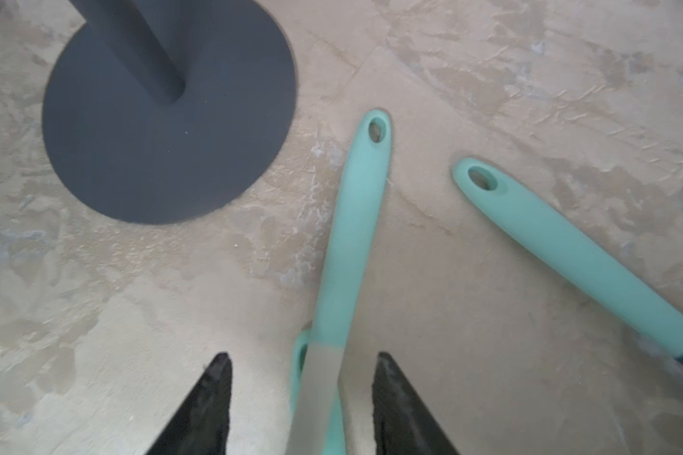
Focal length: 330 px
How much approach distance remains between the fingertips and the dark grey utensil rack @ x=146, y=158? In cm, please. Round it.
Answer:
10cm forward.
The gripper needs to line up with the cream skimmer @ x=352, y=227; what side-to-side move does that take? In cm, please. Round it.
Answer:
Roughly 2cm to the right.
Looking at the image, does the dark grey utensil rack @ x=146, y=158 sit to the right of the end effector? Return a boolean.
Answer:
false
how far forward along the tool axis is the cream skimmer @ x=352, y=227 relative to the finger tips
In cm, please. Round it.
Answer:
Around 7cm to go.
